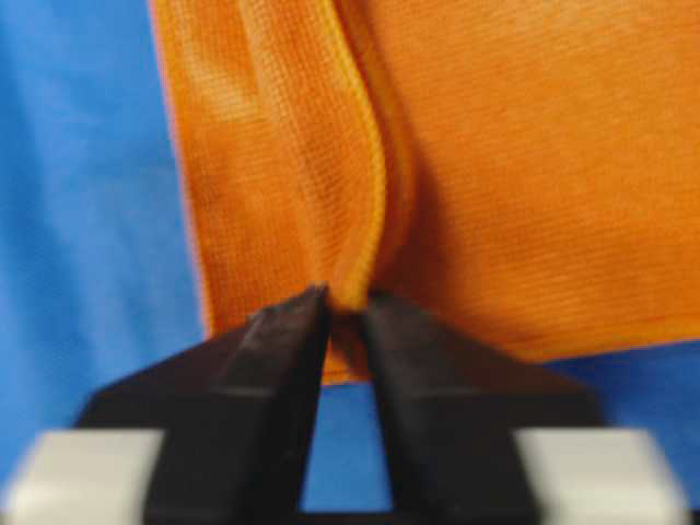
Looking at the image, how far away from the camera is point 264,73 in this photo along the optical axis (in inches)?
7.09

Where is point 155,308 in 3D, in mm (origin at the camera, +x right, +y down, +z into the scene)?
(-50, 10, 189)

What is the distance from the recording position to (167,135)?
19.2 centimetres

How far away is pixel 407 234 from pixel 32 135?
10.9 cm

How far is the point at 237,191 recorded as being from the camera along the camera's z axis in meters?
0.184

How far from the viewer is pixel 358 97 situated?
0.574ft

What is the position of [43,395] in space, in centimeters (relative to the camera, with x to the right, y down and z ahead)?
(-8.2, 3.3, 19.3)

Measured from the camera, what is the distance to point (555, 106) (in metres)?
0.176

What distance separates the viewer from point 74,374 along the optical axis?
0.192 meters

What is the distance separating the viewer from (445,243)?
0.177 metres

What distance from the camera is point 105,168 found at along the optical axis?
0.194 meters

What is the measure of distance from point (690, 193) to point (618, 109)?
27 mm

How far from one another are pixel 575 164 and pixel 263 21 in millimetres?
86

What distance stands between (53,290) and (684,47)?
0.169 metres

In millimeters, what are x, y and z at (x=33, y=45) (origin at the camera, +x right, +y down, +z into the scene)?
(-88, -64, 200)

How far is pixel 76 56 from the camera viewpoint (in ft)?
0.648

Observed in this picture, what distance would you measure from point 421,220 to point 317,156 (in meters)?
0.030

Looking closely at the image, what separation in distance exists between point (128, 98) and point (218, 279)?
0.057m
